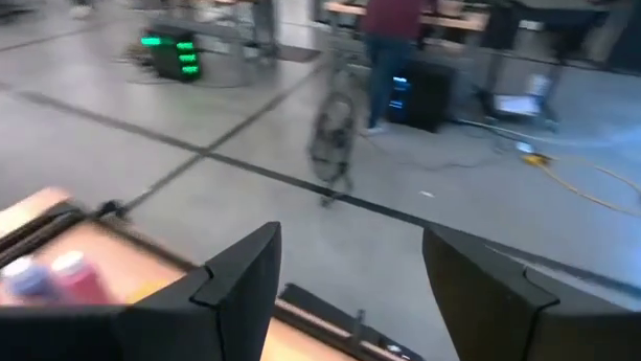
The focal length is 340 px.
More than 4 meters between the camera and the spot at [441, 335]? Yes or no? No
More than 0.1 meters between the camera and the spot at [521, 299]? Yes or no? No
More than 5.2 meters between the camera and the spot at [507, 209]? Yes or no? No
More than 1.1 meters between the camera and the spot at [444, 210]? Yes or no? Yes
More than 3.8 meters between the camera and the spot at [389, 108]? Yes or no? No
